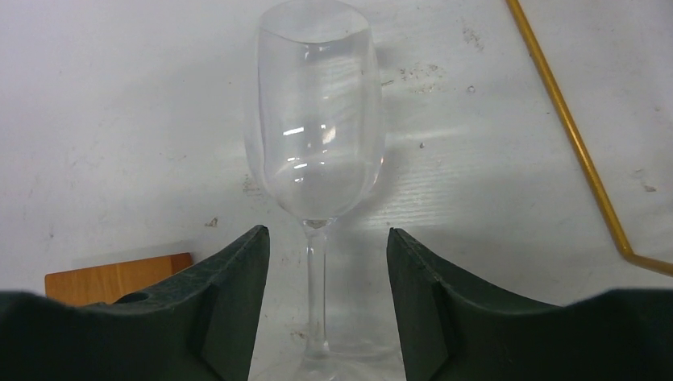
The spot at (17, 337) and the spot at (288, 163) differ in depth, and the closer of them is the spot at (17, 337).
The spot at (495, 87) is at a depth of 18.2 centimeters.
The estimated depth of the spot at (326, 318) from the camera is 20.4 centimeters.
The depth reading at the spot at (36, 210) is 29.1 centimeters.
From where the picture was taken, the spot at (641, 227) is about 15.8 centimeters away.
